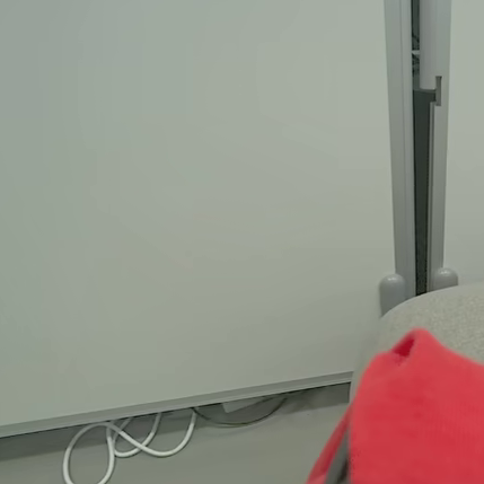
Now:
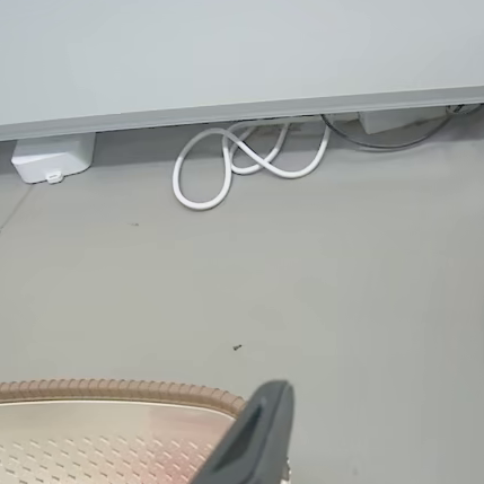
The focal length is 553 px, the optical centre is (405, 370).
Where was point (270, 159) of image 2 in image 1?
[146, 442]
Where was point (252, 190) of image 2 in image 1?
[132, 470]
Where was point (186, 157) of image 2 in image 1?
[74, 447]
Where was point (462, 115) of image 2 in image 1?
[298, 394]
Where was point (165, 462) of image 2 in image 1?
out of view
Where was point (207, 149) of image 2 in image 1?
[92, 438]
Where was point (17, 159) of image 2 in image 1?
out of view
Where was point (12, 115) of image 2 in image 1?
out of view
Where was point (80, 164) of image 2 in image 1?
out of view
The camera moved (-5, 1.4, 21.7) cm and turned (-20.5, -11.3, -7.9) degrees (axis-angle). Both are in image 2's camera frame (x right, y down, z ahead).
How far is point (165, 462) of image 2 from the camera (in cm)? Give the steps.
Match in image 1: out of view, so can't triangulate
Depth by eye ≈ 36.6 cm
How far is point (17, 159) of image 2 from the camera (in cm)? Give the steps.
Match in image 1: out of view, so can't triangulate
Depth by eye ≈ 70.5 cm
